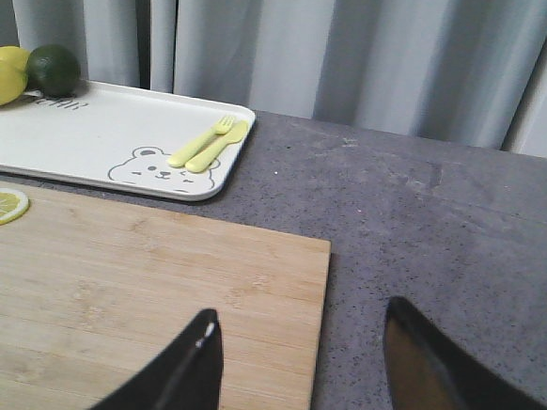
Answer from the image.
Where's the wooden board @ x=105, y=278 relative to the claw, left or right? Left.
Where's the lemon @ x=20, y=203 relative to the claw, left or right? Left.
After a 300 mm push forward along its pointing axis, is the end effector still shy of the wooden board @ x=105, y=278? (yes/no) No.
Given the gripper's current pointing direction, how far ahead of the fingertips is the lemon @ x=20, y=203? Use millimeters. No need to be exact. 290 mm.
